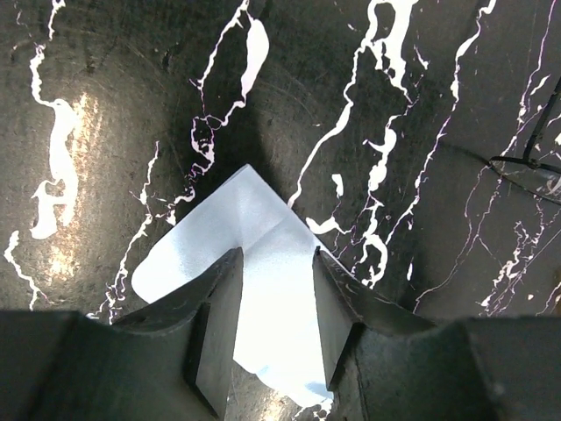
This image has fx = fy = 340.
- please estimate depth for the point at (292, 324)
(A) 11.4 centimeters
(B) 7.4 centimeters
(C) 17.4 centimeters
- C
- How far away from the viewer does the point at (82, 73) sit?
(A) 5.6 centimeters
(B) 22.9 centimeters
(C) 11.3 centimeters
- C
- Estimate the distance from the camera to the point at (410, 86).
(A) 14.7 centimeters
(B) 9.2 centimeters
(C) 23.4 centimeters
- A
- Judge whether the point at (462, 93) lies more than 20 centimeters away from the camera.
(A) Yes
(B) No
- B
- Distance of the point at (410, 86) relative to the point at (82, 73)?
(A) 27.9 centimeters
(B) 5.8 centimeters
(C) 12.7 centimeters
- C
